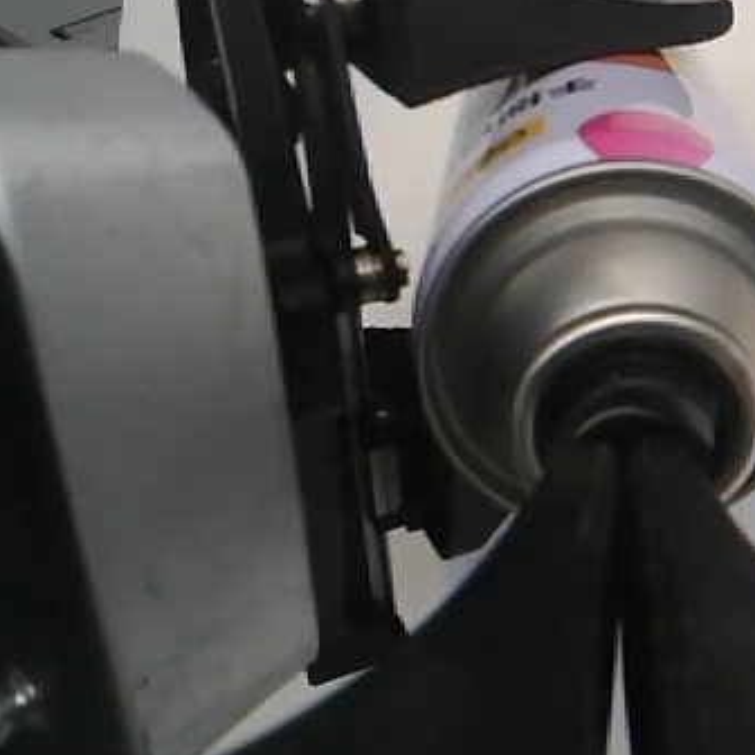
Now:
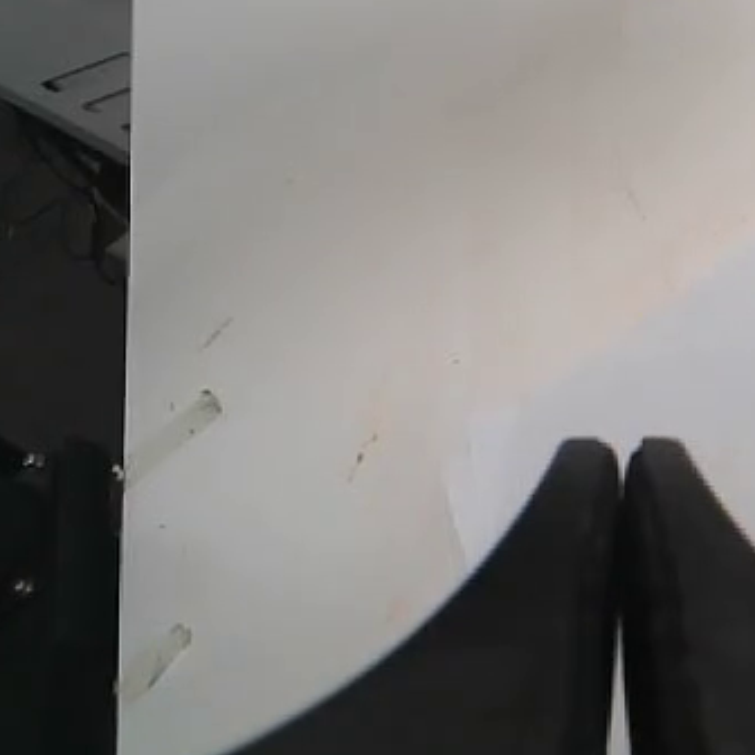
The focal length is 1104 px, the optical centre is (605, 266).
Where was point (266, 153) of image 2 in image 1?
hidden
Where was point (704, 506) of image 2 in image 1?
on the gripper
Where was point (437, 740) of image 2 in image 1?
on the gripper
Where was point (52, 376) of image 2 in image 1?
hidden
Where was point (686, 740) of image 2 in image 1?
on the gripper
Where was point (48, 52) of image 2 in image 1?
out of view
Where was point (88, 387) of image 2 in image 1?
hidden
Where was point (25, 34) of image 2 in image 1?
out of view
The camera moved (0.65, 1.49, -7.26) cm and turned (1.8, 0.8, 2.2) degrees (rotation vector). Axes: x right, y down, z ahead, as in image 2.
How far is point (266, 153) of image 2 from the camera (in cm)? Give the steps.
Match in image 1: hidden, so can't triangulate
Estimated depth: about 61.7 cm
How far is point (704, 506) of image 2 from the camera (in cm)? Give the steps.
Match in image 1: it moves with the camera, so can't triangulate
Estimated depth: about 9.9 cm
